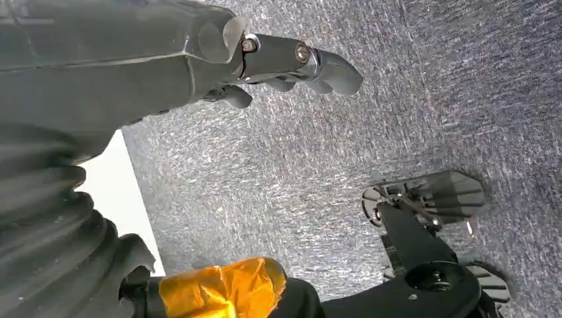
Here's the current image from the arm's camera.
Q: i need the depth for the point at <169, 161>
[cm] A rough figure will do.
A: 113 cm.
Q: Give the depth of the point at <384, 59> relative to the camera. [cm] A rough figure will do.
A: 57 cm.
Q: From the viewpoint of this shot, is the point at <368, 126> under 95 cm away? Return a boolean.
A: True
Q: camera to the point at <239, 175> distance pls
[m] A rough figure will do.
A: 0.90 m.
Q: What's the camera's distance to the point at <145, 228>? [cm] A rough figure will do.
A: 133 cm.
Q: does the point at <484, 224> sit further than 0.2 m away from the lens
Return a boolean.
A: True
